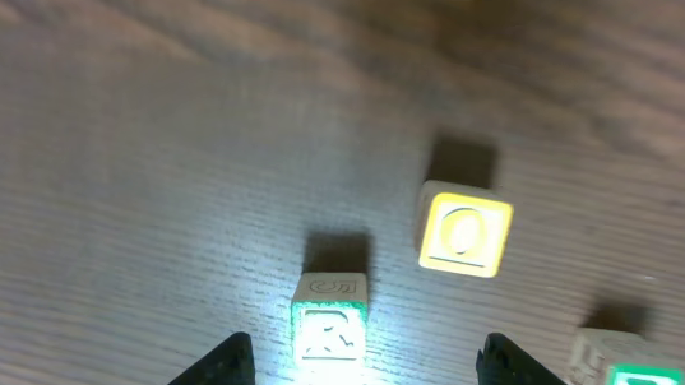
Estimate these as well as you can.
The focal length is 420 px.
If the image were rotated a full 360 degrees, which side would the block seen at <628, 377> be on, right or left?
Right
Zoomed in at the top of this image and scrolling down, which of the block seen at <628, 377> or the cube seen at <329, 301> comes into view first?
The cube
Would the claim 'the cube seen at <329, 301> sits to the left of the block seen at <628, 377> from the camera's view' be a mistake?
No
